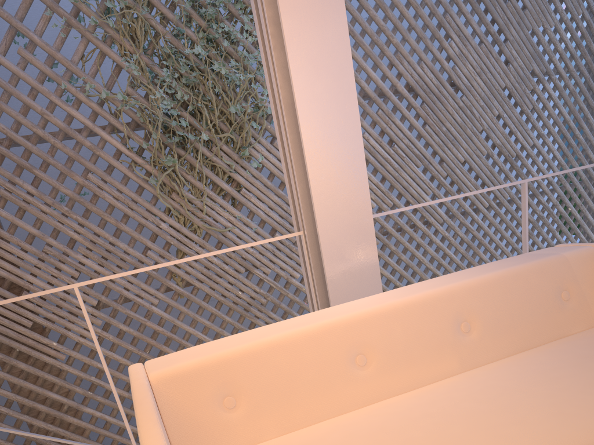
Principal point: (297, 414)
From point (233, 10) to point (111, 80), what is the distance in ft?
2.29

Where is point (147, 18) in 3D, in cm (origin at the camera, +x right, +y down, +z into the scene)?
(-68, -180, 217)

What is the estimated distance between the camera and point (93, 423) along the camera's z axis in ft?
8.48

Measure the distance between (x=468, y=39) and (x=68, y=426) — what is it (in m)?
3.31

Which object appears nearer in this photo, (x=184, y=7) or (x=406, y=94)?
(x=184, y=7)

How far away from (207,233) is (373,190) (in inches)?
42.2

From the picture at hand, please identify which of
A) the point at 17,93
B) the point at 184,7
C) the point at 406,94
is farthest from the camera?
the point at 406,94

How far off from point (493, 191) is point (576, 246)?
272 centimetres

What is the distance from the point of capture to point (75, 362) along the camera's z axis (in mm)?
3802

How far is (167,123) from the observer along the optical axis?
7.51ft

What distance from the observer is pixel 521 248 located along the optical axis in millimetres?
3677

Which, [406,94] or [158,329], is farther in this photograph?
[406,94]

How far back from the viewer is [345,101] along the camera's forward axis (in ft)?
3.51

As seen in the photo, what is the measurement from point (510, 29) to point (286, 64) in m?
2.92

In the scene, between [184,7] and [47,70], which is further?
[184,7]

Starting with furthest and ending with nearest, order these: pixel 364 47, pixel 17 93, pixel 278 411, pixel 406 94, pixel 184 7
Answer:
pixel 406 94
pixel 364 47
pixel 184 7
pixel 17 93
pixel 278 411

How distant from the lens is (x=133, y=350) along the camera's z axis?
2.52 m

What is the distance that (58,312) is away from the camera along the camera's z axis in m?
2.32

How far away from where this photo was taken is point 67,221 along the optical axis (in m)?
2.23

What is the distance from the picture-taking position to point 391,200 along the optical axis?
118 inches

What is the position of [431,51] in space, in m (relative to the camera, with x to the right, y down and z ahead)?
(0.81, -2.17, 2.85)

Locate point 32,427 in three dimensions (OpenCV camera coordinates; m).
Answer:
(-1.36, 0.07, 2.46)

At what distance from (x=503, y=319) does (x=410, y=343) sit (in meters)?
0.21
